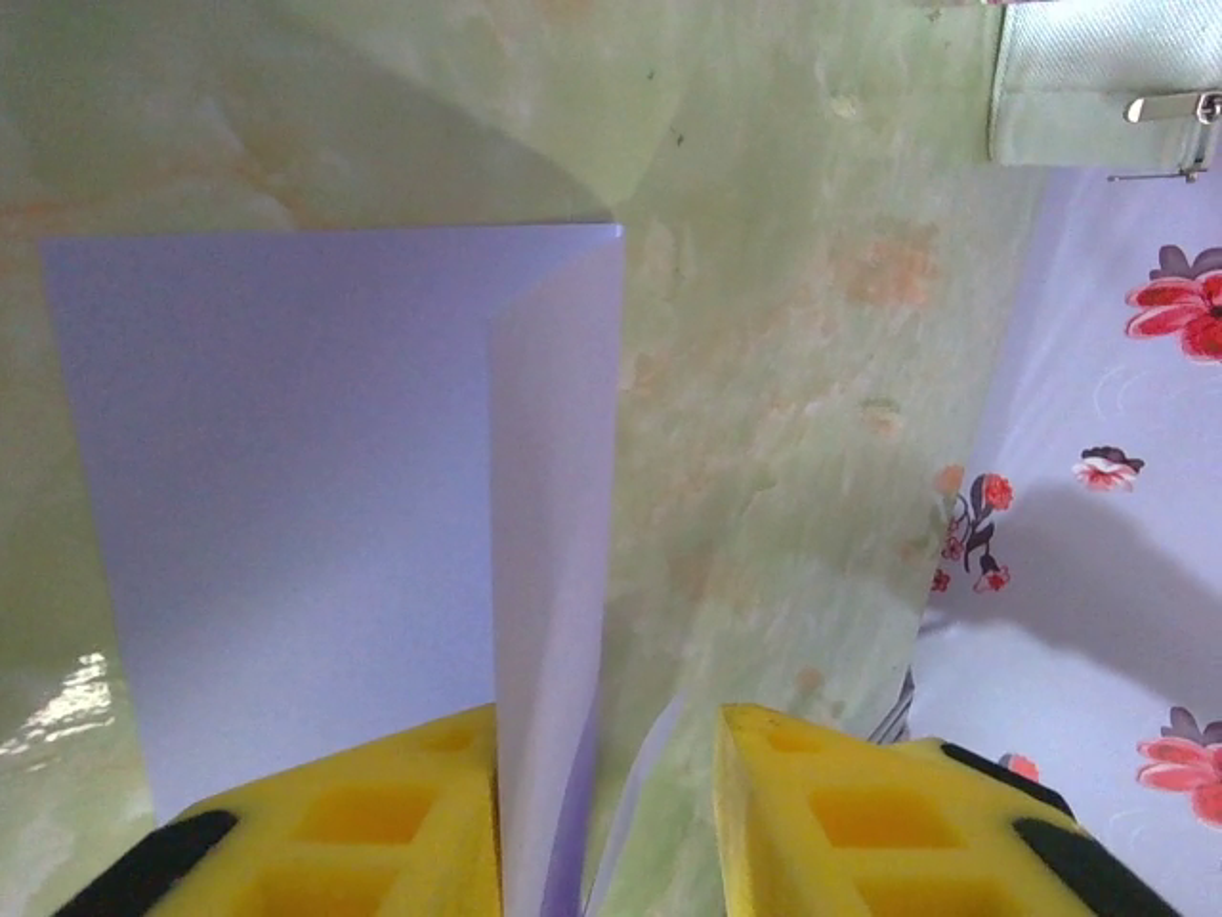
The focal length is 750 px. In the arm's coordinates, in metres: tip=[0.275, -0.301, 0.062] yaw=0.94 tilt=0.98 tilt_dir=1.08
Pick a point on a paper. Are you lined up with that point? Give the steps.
Paper: pixel (346, 434)
Where the gripper would land, going straight down: (368, 574)
Error right in the picture ~ 0.000 m
Error up in the picture ~ 0.024 m
Picture right, in the arm's axes = (cos(yaw), sin(yaw)) = (cos(0.94), sin(0.94)) = (0.590, 0.808)
Picture up, in the arm's axes = (-sin(yaw), cos(yaw)) = (-0.808, 0.590)
Move = error right * picture right + error up * picture up = 0.000 * (0.590, 0.808) + 0.024 * (-0.808, 0.590) = (-0.019, 0.014) m
Goal = tip + move = (0.275, -0.301) + (-0.019, 0.014) = (0.256, -0.287) m
Length of the move = sqrt((-0.019)**2 + 0.014**2) = 0.024 m
Lined up (within 0.02 m)? 0.024 >= 0.02, so no
